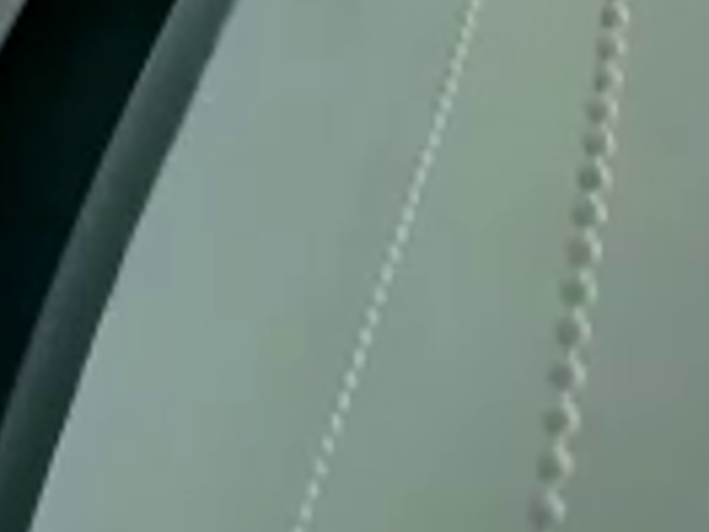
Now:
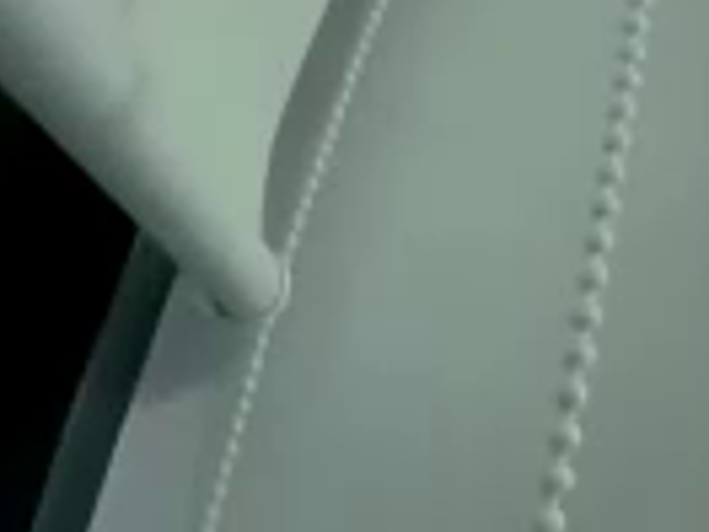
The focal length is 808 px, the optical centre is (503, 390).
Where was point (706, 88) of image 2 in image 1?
[657, 99]
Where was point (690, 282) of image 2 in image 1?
[640, 302]
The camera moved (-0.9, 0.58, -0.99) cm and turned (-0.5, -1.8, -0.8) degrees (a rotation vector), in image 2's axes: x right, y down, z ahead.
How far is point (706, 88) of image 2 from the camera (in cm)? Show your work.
Match in image 1: (657, 99)
Lens distortion: too large to triangulate
Depth: about 25.8 cm
